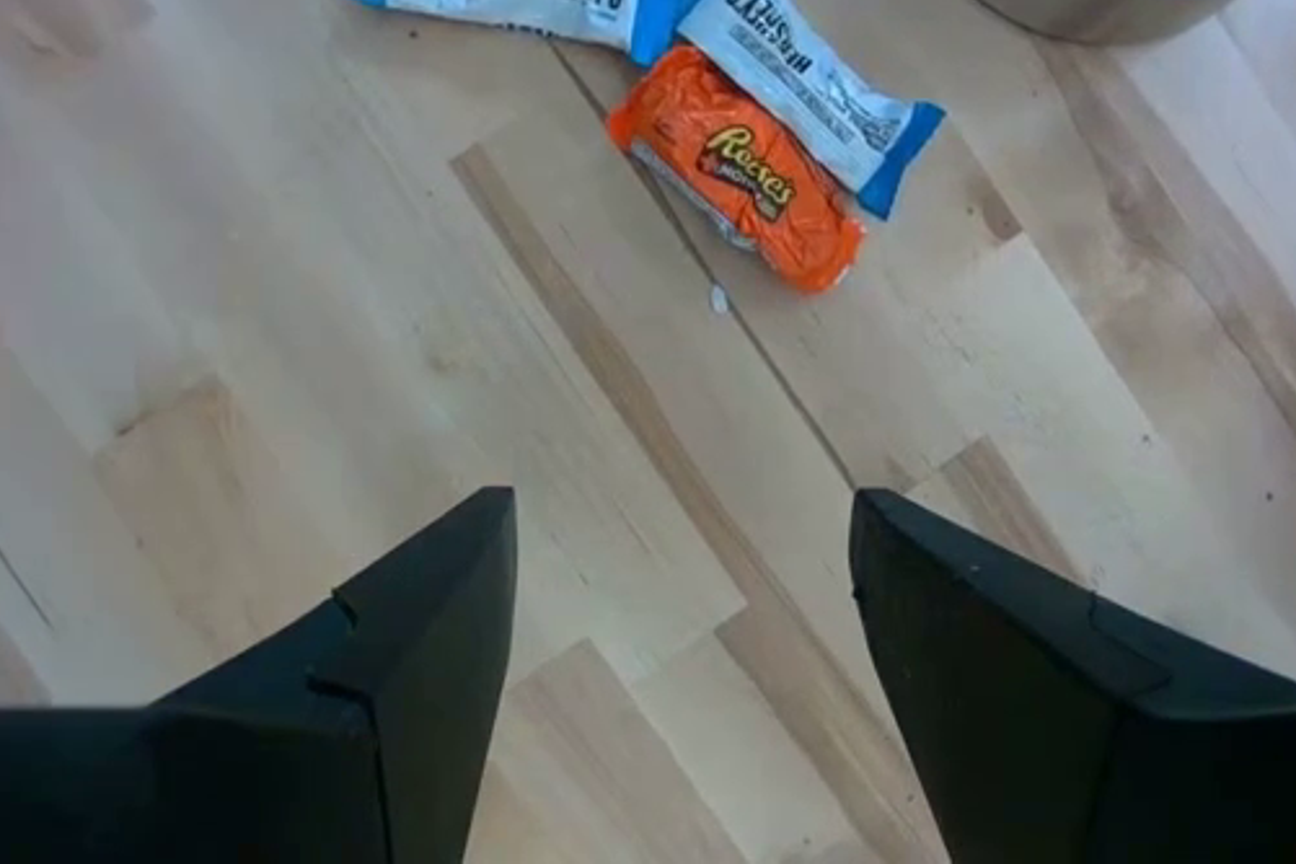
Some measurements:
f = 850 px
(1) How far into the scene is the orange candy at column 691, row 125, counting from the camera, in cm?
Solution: It's about 22.8 cm away.
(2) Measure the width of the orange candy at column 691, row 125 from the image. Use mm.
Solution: roughly 31 mm
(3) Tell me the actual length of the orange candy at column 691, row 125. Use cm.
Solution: 7.6 cm end to end.
